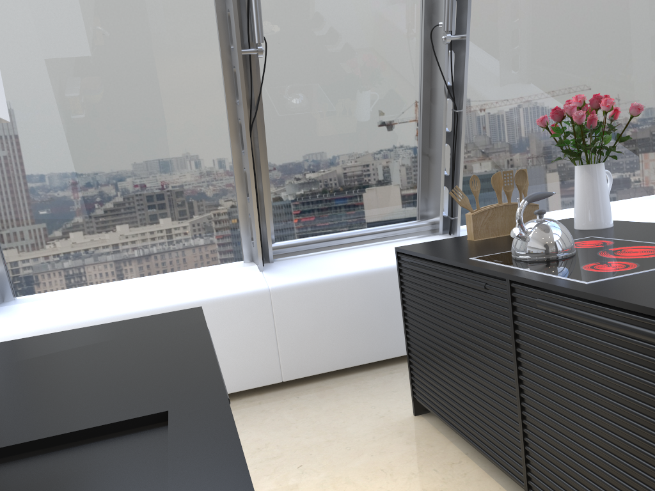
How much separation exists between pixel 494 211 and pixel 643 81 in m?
2.44

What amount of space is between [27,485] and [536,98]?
3921 millimetres

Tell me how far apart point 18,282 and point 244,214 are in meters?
1.41

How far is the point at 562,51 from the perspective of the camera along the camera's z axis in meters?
3.90

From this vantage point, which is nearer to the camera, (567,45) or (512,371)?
(512,371)

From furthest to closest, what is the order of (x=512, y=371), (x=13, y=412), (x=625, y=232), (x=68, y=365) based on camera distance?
1. (x=625, y=232)
2. (x=512, y=371)
3. (x=68, y=365)
4. (x=13, y=412)

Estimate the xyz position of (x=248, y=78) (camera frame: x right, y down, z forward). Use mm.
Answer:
(-460, -973, 3300)

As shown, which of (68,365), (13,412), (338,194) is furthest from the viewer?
(338,194)

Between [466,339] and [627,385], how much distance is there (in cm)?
81

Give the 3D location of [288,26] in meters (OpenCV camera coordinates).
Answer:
(-0.23, -1.28, 3.32)

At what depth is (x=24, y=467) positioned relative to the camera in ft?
3.02

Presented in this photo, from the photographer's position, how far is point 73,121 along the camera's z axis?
3176 millimetres

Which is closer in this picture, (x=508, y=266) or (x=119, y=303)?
(x=508, y=266)

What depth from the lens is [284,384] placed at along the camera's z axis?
137 inches

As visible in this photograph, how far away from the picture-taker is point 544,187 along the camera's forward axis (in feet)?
14.0

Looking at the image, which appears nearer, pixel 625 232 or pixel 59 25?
pixel 625 232

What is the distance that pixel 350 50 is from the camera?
348 cm

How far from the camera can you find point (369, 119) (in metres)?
3.68

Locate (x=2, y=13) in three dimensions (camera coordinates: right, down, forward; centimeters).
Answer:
(-166, -118, 290)

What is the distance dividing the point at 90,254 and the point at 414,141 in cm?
221

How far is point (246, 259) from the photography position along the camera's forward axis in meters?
3.76

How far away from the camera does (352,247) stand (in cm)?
387

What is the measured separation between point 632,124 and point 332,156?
93.8 inches
